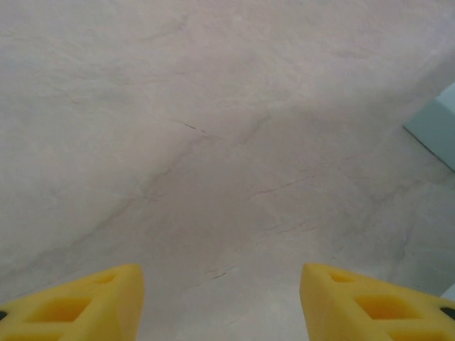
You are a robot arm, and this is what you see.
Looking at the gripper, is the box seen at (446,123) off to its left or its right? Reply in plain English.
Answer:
Hmm, right.
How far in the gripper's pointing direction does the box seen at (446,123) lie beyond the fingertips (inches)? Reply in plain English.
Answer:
The box seen at (446,123): 6.5in.
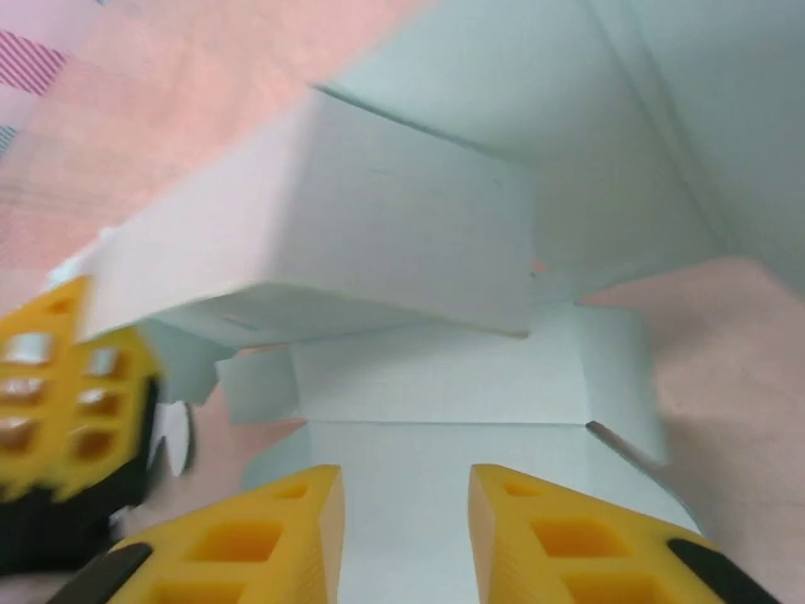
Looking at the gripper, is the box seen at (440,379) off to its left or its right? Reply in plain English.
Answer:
Hmm, right.
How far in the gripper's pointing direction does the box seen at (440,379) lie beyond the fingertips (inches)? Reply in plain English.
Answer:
The box seen at (440,379): 3.8in.
